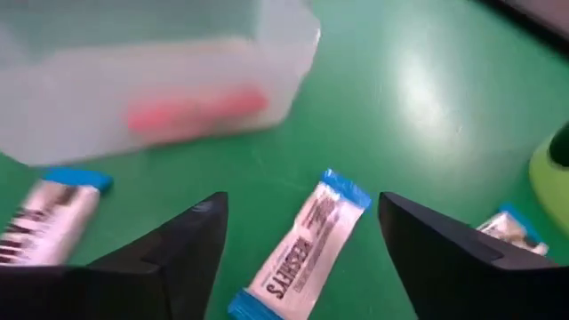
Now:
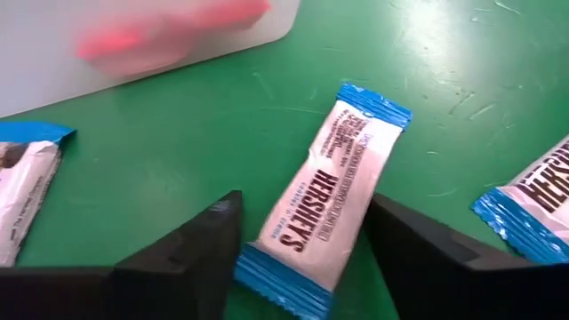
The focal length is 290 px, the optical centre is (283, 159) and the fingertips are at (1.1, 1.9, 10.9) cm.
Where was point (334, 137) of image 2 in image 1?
[314, 212]
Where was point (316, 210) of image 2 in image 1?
[294, 268]
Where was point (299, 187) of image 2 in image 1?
[284, 248]
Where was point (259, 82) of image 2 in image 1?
[256, 158]
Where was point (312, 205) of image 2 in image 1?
[292, 264]
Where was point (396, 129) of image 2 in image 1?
[359, 211]
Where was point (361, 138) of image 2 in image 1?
[333, 215]
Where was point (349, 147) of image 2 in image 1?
[324, 221]
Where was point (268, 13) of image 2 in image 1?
[268, 107]
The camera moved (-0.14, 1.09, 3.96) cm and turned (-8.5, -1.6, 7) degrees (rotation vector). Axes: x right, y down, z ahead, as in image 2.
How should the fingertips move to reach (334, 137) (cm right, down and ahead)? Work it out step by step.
In image 1: (314, 212)
Lens distortion: small
Without the rotation = (314, 212) rotated by (8.5, 1.6, -7) degrees = (325, 164)
Disparity in y = 164 − 137 = 27 px
Pixels from centre = 164 − 159 = 5 px
Depth = (focal length × move down − pixels from centre × move ahead) / disparity = (290 × 1.09 − 5 × 3.96) / 27 = (316.1 − 19.8) / 27 = 296.3 / 27 = 11.0 cm
Right of the camera = (x − centre x) × depth / focal length = (334 − 283) × 11.0 / 290 = 1.9 cm
Down from the camera = (y − centre y) × depth / focal length = (137 − 159) × 11.0 / 290 = -0.8 cm
From the fingertips = (right, down, depth) − fingertips = (1.9, -0.8, 11.0) − (1.1, 1.9, 10.9) = (0.8, -2.7, 0.1) cm
Would closing now pinch that exact spot? no
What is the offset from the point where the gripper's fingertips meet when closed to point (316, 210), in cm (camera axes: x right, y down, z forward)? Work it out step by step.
In image 1: (294, 268)
Lens distortion: small
Without the rotation = (294, 268) rotated by (8.5, 1.6, -7) degrees = (312, 219)
Disparity in y = 219 − 210 = 9 px, too small to triangulate
Depth ≈ 10.0 cm
Right of the camera = (x − centre x) × depth / focal length = (316 − 283) × 10.0 / 290 = 1.1 cm
Down from the camera = (y − centre y) × depth / focal length = (210 − 159) × 10.0 / 290 = 1.8 cm
From the fingertips = (right, down, depth) − fingertips = (1.1, 1.8, 10.0) − (1.1, 1.9, 10.9) = (0.0, -0.1, -0.9) cm
Would closing now pinch that exact spot? yes
